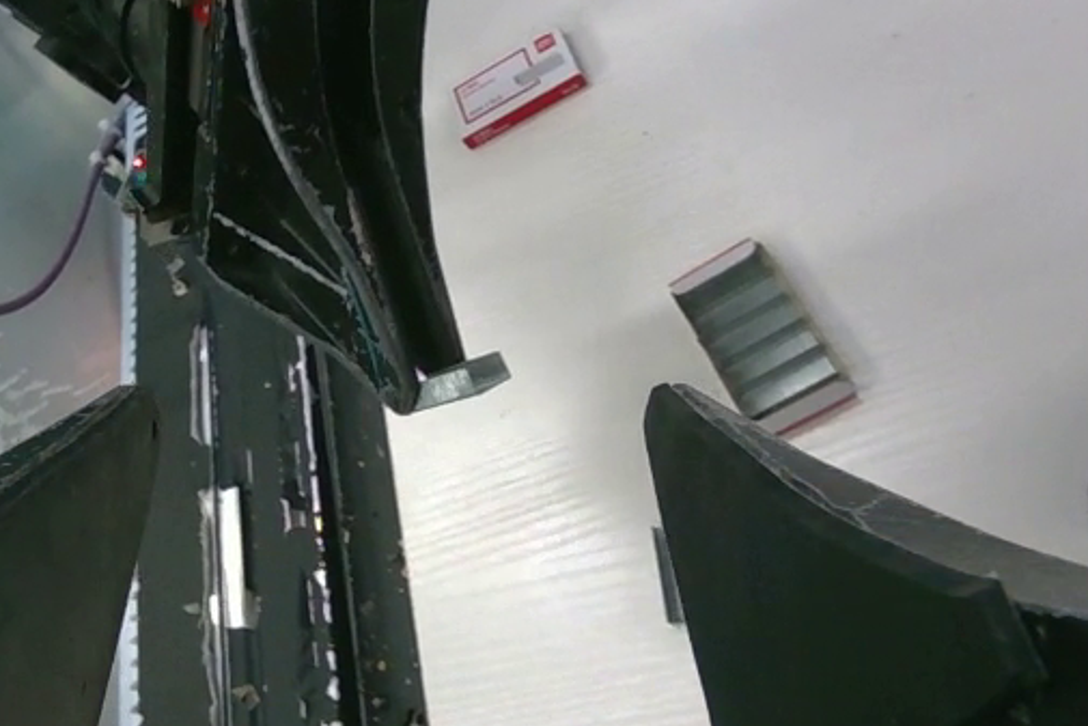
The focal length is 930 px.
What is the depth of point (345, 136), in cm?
26.0
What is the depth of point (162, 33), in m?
0.24
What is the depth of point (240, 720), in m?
0.42
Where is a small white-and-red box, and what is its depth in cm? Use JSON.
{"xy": [531, 78], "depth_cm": 46.7}
